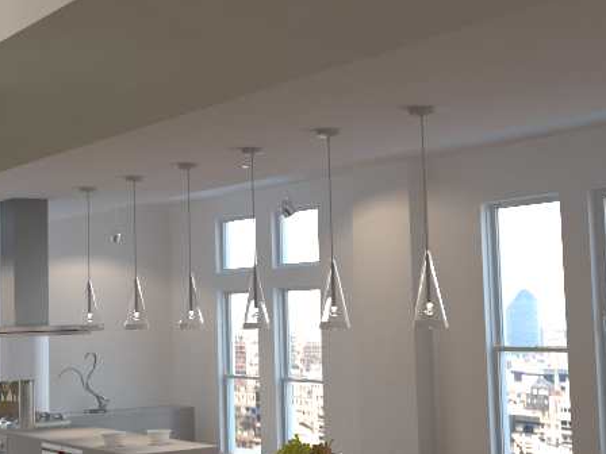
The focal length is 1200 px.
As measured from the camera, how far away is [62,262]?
11.4m

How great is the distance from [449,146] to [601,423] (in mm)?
2068

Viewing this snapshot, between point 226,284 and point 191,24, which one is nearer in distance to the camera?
point 191,24

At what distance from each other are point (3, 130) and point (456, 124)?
8.60ft

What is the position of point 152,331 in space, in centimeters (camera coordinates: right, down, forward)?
(-149, 103, 1185)

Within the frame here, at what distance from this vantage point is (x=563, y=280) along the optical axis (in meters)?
7.83

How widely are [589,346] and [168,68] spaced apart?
16.5ft

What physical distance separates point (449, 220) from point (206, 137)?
9.64 feet

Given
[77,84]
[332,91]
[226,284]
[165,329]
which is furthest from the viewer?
[165,329]

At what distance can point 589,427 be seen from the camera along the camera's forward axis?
7491 mm

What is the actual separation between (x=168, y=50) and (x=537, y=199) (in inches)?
215

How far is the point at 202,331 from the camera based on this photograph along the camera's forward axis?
37.7 feet

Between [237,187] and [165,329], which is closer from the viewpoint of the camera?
[237,187]

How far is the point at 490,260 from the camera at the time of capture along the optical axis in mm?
8327

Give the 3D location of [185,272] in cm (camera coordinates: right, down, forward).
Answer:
(-115, 44, 1177)

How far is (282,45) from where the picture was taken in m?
2.86

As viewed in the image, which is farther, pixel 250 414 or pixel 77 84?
pixel 250 414

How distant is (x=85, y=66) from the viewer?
9.98 ft

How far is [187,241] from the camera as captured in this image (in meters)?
11.8

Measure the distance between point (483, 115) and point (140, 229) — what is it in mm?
6676

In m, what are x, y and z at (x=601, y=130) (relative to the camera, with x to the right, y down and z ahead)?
(1.85, -0.60, 7.43)

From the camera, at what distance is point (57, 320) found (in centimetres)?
1130

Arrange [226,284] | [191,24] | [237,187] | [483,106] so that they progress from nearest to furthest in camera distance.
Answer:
[191,24]
[483,106]
[237,187]
[226,284]
